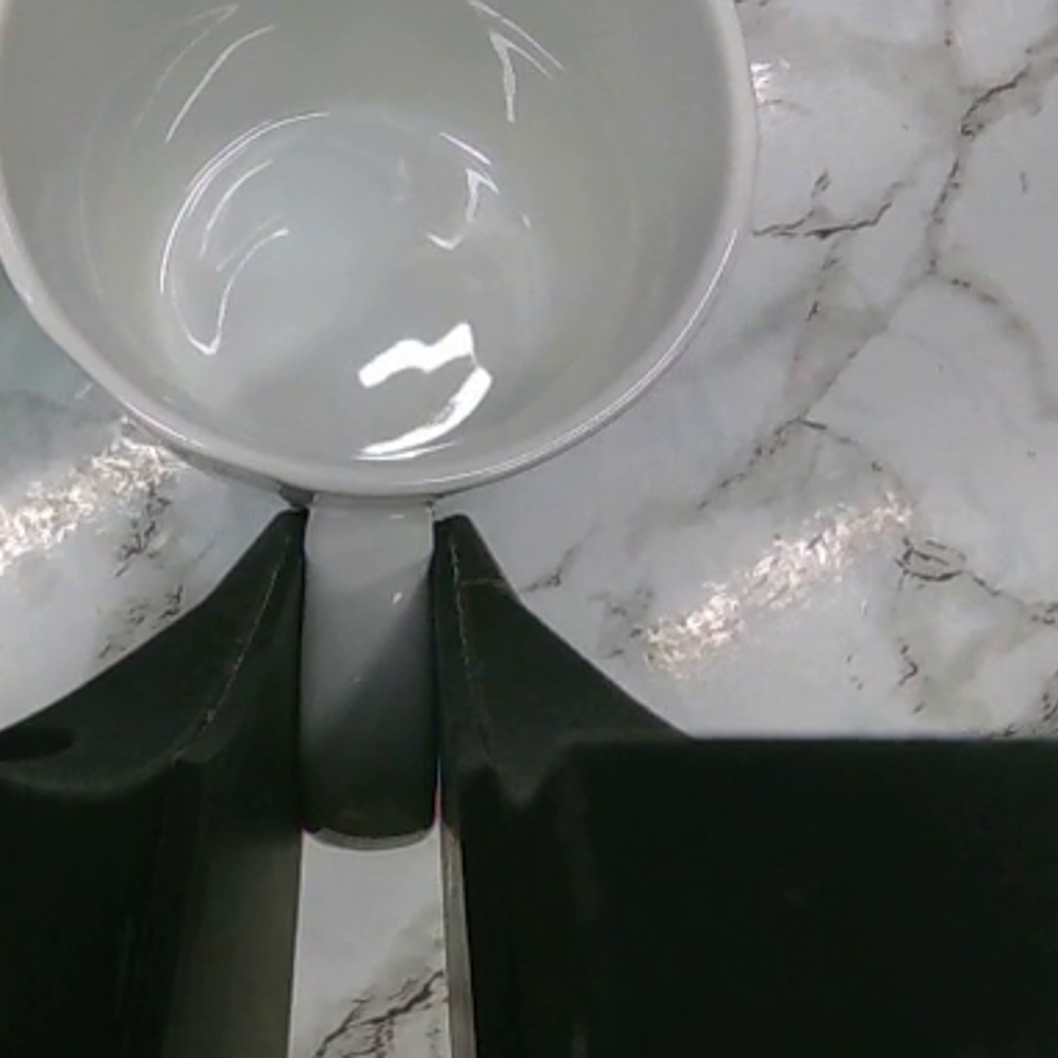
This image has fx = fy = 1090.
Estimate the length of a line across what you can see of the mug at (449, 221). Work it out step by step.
Actual size ≈ 8.0 cm
Opposite edges: (119, 402), (744, 61)
Size in the image = √((744 - 119)² + (402 - 61)²) = 712 px
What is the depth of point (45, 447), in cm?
20.4
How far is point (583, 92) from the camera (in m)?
0.147
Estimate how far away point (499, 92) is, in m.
0.155
